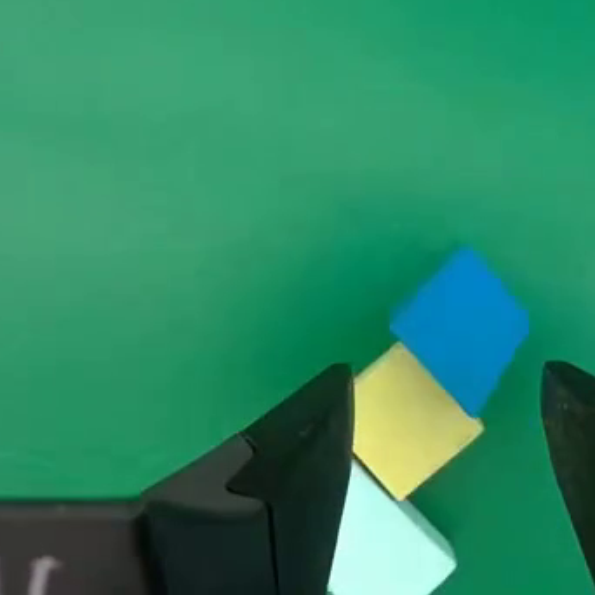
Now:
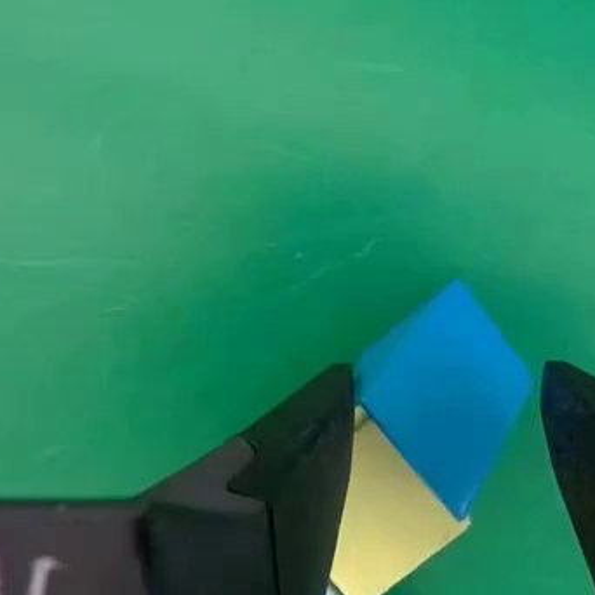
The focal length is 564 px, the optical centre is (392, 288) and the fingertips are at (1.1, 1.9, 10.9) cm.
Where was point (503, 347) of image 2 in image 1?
[508, 299]
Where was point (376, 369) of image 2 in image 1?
[403, 312]
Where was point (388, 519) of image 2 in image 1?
[413, 424]
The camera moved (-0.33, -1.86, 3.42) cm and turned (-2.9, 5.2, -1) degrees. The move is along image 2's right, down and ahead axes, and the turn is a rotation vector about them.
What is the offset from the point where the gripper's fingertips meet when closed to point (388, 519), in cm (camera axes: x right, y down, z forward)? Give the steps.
Same point in image 1: (413, 424)
Lens distortion: small
Corrected for the turn = (413, 424) rotated by (2.9, -5.2, 1) degrees = (360, 394)
Shift in y = 394 - 519 = -125 px
Pixels from centre = 394 - 288 = 106 px
Depth = (focal length * move down - pixels from centre * move ahead) / shift = (564 * (-1.86) - 106 * 3.42) / (-125) = (-1049.04 - 362.52) / (-125) = -1411.56 / (-125) = 11.3 cm
Right of the camera = (x - centre x) * depth / focal length = (388 - 392) * 11.3 / 564 = -0.1 cm
Down from the camera = (y - centre y) * depth / focal length = (519 - 288) * 11.3 / 564 = 4.6 cm
From the fingertips = (right, down, depth) - fingertips = (-0.1, 4.6, 11.3) - (1.1, 1.9, 10.9) = (-1.2, 2.7, 0.4) cm
Between the fingers? no
